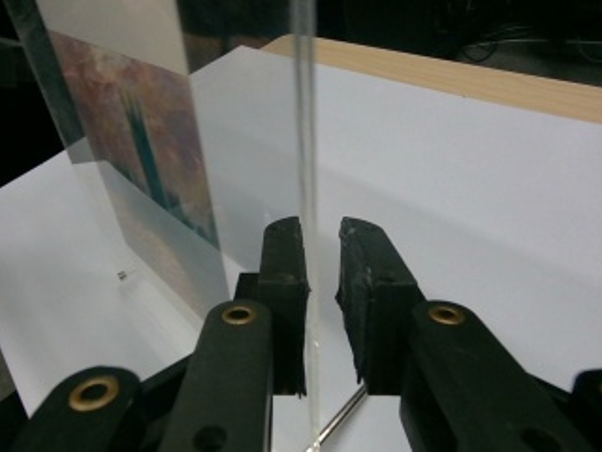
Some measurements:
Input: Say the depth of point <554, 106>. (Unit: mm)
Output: about 437 mm
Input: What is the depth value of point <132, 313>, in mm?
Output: about 338 mm
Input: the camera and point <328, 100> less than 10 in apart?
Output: no
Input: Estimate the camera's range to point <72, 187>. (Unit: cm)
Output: about 49.7 cm
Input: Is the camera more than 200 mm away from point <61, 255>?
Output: yes
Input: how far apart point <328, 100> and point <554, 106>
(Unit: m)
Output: about 0.245 m
